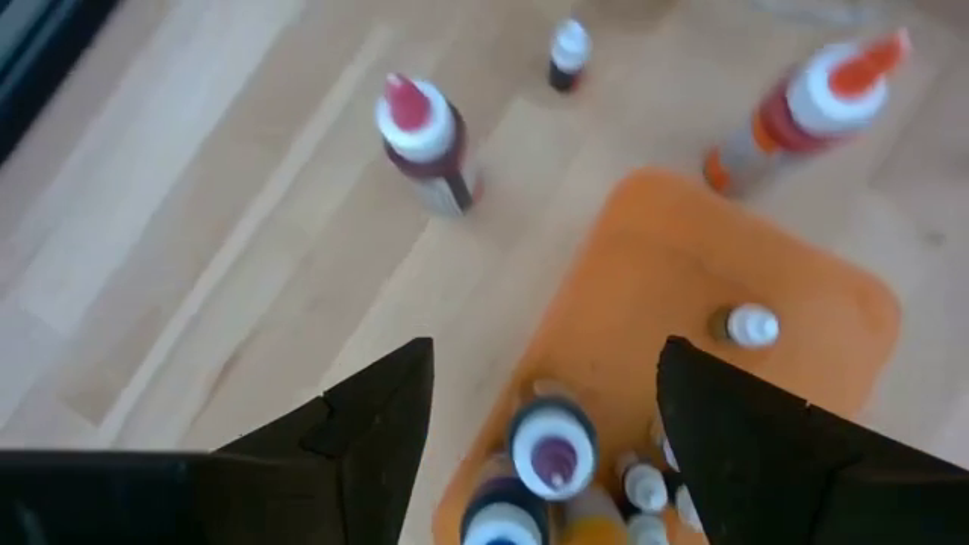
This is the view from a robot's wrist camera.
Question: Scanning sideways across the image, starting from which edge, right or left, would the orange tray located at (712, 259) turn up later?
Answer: left

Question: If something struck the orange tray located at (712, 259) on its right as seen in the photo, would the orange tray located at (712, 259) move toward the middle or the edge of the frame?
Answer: the middle

